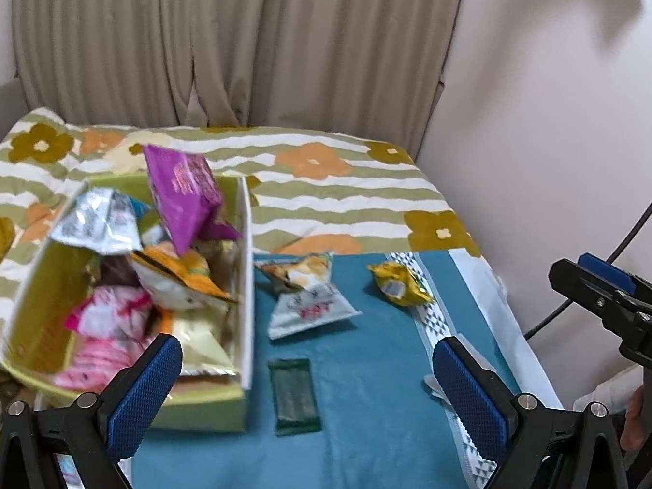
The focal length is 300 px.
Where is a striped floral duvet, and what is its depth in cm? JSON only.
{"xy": [333, 185], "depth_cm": 109.7}
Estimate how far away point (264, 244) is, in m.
0.82
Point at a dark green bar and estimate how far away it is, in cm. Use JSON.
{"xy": [295, 397], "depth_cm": 33.9}
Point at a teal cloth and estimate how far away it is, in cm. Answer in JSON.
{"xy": [309, 465], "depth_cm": 27.6}
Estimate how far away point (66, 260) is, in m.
0.31
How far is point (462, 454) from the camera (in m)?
0.29
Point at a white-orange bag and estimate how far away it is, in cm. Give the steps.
Position in the image: (309, 301)
Endpoints: (296, 257), (315, 327)
Size in the image = √((315 - 296)² + (327 - 257)²) = 73 px
True size ≈ 9.9 cm
Distance = focal length · true size / size in the image = 300 · 9.9 / 73 = 40.7 cm
